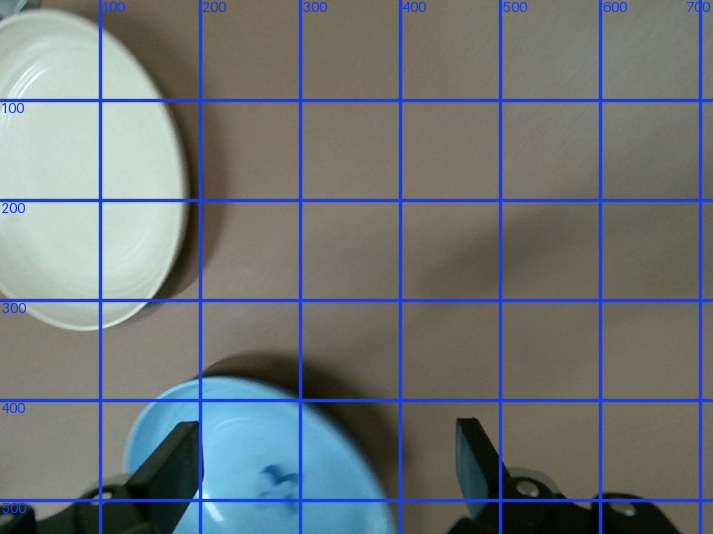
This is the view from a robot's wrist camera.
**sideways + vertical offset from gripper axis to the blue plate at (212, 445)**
Left by 9.2 cm, down by 8.3 cm.

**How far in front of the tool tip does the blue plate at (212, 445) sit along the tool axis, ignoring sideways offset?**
Approximately 13.4 cm.

